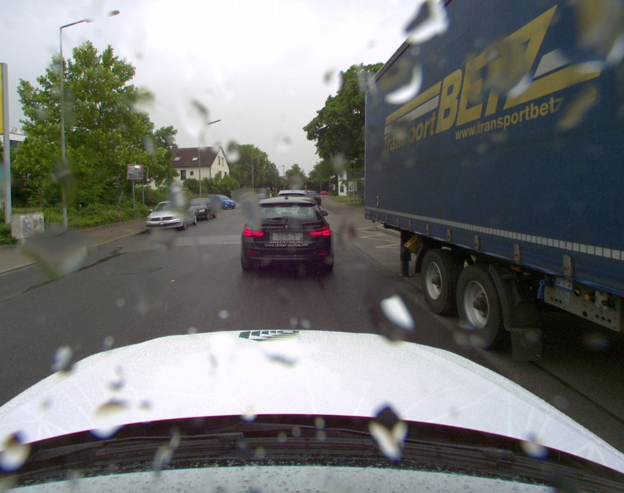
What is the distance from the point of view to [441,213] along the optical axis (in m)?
4.39

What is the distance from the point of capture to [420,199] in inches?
199

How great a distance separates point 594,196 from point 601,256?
0.35m

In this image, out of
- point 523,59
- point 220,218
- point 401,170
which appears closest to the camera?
point 523,59

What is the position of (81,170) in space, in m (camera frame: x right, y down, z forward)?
(-12.21, -3.89, 17.64)

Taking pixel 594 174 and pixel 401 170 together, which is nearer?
pixel 594 174

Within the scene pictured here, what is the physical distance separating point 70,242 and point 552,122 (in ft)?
46.0

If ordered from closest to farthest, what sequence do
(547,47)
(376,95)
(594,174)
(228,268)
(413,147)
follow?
1. (594,174)
2. (547,47)
3. (413,147)
4. (228,268)
5. (376,95)

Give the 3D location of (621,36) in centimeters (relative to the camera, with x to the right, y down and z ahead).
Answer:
(168, -115, 211)

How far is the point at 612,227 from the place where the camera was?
232 cm

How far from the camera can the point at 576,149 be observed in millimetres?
2504

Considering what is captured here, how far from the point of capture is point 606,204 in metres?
2.36

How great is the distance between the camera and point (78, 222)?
14.8 m

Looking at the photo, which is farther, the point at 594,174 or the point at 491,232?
the point at 491,232

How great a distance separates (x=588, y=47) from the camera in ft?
7.60

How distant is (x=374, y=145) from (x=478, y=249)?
154 inches

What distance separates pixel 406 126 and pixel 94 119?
70.7 feet

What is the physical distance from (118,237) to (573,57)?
14.7 meters

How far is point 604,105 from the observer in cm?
227

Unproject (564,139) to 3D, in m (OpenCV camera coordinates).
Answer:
(1.62, -0.71, 2.56)

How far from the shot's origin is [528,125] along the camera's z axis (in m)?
2.88

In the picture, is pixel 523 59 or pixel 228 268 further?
pixel 228 268

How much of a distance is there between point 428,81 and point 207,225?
48.8 ft
